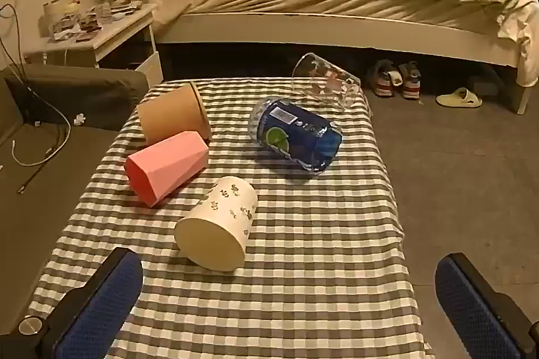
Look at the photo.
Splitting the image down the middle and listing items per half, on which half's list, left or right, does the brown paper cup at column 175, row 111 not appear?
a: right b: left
a
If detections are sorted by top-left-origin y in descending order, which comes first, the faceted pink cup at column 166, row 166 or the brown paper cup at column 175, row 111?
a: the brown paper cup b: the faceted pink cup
b
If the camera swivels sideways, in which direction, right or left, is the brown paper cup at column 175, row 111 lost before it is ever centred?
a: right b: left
a
